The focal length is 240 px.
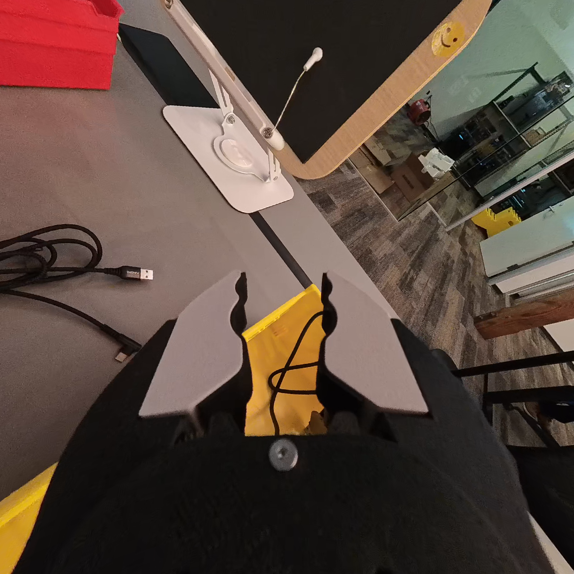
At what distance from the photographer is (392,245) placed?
7.446 feet

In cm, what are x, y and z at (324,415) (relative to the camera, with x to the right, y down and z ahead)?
(3.9, 13.6, 25.5)

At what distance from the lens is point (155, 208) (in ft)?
1.043

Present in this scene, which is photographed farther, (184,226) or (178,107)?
(178,107)

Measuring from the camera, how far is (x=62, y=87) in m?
0.315

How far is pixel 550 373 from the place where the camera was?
10.297 feet

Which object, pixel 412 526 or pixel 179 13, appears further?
pixel 179 13

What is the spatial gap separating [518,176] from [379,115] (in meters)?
6.738

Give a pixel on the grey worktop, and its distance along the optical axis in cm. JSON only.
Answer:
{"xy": [93, 161], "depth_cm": 29.9}

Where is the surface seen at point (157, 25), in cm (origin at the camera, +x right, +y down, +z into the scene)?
(-26.2, -52.9, 48.6)

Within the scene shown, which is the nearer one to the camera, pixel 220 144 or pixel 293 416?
pixel 293 416

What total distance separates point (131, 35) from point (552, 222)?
4688 millimetres

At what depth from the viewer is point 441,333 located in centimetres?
204.1

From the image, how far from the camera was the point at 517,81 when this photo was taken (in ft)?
14.827

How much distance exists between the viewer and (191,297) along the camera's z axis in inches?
11.60

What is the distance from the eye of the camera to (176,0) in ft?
0.906

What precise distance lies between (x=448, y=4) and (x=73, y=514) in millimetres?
387

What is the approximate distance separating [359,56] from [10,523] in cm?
47.2
